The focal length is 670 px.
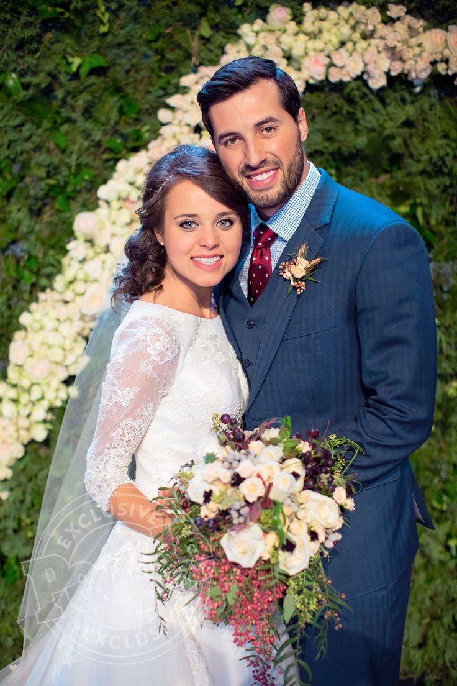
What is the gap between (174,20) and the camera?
366cm

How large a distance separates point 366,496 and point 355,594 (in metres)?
0.35

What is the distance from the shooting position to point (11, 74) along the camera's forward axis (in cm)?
361

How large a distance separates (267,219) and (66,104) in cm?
173

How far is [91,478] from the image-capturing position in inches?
95.0

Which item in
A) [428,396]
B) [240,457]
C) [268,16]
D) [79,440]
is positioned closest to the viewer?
[240,457]

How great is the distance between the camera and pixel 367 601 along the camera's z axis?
2.38 metres

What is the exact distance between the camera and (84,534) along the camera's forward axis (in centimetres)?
281

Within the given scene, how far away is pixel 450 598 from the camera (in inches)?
149

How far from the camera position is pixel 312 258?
2461 millimetres

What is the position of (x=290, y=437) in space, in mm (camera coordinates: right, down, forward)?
(199, 300, 2123)

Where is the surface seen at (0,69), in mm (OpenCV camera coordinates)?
(-1237, -1487, 3623)

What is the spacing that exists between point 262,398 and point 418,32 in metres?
2.36

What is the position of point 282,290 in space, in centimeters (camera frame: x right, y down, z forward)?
(20, -20, 249)

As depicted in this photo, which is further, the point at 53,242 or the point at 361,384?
the point at 53,242

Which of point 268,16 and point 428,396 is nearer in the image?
point 428,396

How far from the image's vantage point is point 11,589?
384 centimetres

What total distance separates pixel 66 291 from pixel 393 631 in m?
2.41

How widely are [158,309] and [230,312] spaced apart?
32 centimetres

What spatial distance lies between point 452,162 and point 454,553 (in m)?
2.20

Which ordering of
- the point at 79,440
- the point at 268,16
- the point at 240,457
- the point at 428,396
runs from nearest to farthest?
the point at 240,457
the point at 428,396
the point at 79,440
the point at 268,16

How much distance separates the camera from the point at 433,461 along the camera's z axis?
150 inches

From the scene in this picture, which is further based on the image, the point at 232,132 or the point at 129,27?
the point at 129,27
